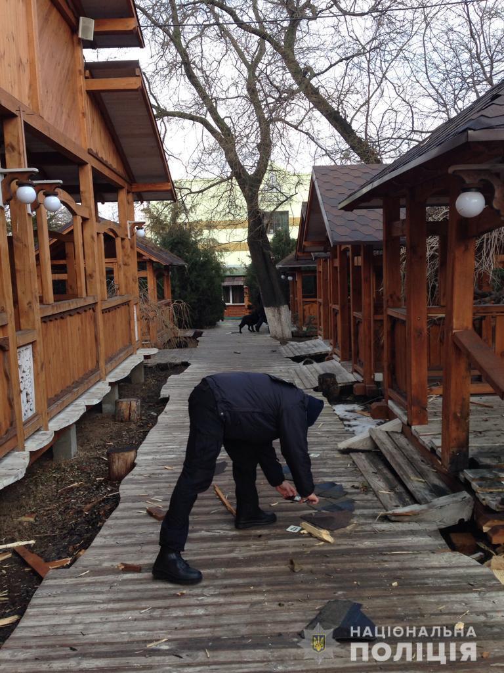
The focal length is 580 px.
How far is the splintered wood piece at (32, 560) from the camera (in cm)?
436.7
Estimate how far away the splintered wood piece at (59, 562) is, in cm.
432.4
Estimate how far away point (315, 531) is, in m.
4.230
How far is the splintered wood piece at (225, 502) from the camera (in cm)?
498.2
